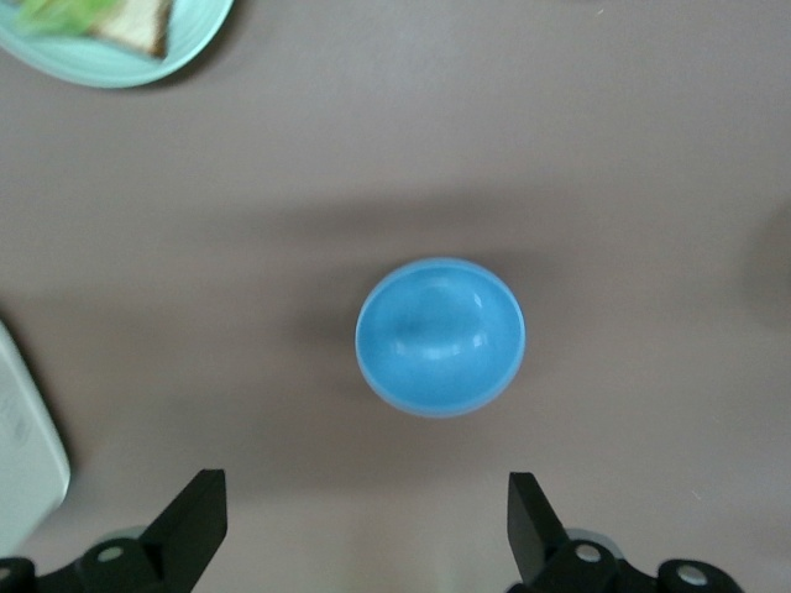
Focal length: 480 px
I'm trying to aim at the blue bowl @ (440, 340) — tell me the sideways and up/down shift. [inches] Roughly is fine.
Right by 2 inches, up by 0 inches

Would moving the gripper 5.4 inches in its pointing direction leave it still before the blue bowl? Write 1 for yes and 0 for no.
1

